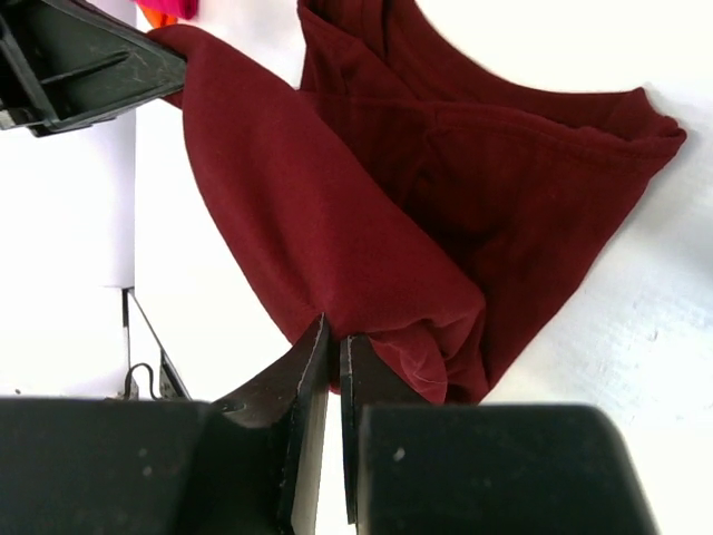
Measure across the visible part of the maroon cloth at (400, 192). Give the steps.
Actual span ~ 19.7 cm
Edge pixels: (183, 109), (590, 265)
Span in the image = sqrt((590 - 183)**2 + (265 - 109)**2) = 436 px
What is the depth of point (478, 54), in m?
0.229
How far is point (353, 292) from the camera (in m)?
0.143
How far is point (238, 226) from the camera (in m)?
0.177
